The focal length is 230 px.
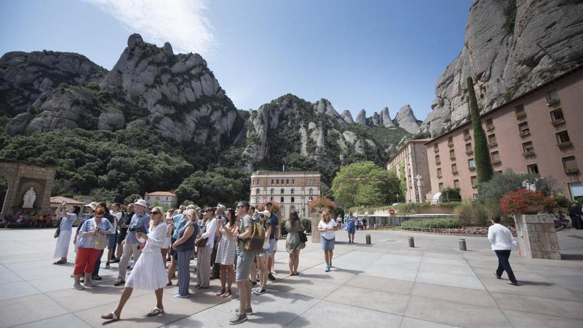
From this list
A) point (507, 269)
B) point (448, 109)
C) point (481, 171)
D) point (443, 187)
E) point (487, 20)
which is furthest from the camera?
point (448, 109)

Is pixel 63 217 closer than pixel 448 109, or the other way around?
pixel 63 217

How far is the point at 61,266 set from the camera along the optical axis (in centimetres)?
702

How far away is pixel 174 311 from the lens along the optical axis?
4094mm

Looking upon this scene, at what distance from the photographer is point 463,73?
55312 millimetres

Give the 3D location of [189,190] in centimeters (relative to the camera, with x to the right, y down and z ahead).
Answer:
(-2924, 762, 6738)

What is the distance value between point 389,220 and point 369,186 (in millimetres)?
16142

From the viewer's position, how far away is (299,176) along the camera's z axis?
7300 centimetres

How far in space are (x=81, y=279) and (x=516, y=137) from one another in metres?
41.5

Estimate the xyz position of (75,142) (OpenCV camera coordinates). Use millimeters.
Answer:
(-56218, -5510, 60906)

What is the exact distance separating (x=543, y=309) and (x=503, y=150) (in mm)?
35817

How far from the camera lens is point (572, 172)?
78.9 feet

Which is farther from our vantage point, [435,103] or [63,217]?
[435,103]

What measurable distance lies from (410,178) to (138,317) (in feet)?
170

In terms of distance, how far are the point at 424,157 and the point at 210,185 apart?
2291 inches

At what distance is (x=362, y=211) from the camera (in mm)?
41875

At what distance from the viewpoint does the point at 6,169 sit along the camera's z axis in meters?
20.8

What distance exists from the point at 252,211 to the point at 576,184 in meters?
34.6

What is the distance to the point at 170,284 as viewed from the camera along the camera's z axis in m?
5.80

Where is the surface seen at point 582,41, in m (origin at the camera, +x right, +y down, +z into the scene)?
(39.80, -16.75, 32.03)

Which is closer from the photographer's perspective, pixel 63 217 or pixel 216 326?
pixel 216 326

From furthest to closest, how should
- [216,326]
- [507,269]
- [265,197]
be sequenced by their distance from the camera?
[265,197]
[507,269]
[216,326]

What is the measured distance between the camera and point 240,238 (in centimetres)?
426
